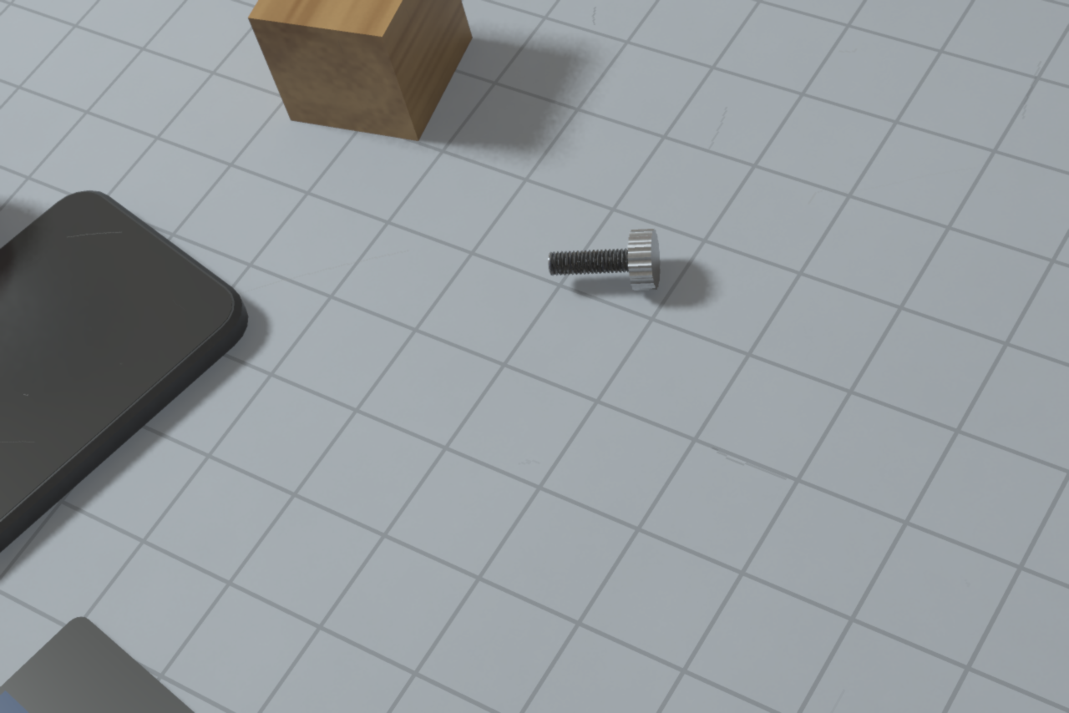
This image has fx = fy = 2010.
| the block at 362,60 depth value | 50.1 cm |
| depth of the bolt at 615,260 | 47.3 cm |
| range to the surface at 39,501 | 46.6 cm |
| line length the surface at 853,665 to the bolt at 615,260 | 11.6 cm |
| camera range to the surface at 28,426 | 47.8 cm |
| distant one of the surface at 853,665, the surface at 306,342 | the surface at 306,342 |
